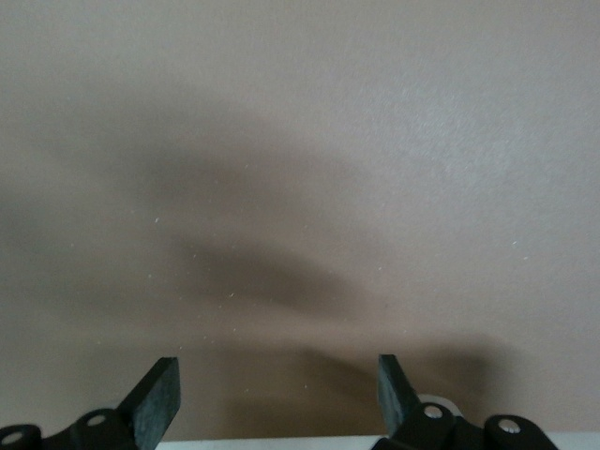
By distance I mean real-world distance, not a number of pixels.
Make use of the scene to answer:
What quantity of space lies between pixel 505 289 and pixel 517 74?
0.118 m

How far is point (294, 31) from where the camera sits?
186 millimetres

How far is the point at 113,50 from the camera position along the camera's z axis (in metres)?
0.193

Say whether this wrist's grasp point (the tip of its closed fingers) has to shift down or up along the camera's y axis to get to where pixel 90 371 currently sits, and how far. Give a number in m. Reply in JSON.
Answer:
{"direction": "down", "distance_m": 0.034}

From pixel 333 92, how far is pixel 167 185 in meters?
0.107

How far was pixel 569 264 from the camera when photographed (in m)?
0.206

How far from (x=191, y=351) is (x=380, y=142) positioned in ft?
0.569

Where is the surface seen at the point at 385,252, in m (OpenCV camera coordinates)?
(0.048, 0.014, 0.211)

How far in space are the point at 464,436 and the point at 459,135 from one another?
14.7 centimetres

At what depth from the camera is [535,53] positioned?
0.181 meters

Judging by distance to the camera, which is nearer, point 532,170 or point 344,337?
point 532,170

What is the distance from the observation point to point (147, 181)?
8.23 inches

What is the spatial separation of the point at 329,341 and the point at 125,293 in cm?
13.1

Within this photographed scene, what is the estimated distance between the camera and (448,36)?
7.16 inches

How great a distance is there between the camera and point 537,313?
214 millimetres

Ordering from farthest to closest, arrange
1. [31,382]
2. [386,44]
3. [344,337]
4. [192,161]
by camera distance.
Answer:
[31,382]
[344,337]
[192,161]
[386,44]

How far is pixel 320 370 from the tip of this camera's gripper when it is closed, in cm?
7.6

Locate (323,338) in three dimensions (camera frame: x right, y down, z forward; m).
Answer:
(0.013, 0.068, 0.226)

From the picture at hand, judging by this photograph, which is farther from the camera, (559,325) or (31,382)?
(31,382)

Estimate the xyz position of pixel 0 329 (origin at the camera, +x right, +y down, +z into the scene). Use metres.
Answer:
(-0.200, 0.066, 0.238)

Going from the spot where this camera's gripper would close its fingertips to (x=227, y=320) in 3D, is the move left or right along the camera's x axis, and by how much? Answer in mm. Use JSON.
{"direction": "left", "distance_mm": 37}

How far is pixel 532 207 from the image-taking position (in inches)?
7.86

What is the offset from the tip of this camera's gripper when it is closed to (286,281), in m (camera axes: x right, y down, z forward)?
(0.000, -0.031, 0.054)

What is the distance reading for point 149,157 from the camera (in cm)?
20.6

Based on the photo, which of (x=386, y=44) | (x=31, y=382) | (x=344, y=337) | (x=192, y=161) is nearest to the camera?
(x=386, y=44)

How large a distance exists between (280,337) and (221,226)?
7.8cm
